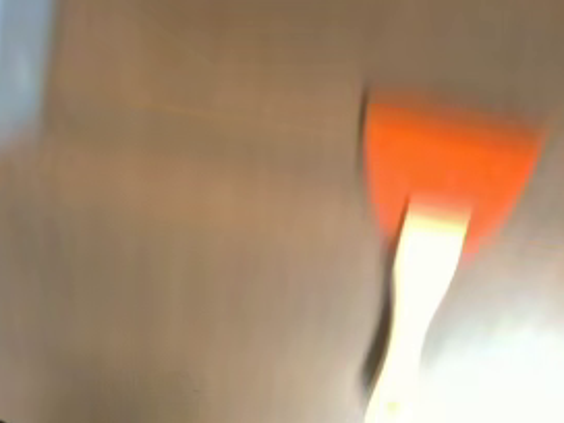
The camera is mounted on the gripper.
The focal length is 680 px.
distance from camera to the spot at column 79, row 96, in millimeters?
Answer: It's about 369 mm away.
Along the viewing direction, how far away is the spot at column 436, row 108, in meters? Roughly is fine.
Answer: Its depth is about 0.36 m.
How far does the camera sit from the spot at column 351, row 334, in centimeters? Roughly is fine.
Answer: It's 39 cm away.
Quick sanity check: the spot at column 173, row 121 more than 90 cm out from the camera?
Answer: no
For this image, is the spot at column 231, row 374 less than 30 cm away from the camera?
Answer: no
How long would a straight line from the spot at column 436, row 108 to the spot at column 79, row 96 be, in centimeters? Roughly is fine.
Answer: ~19 cm
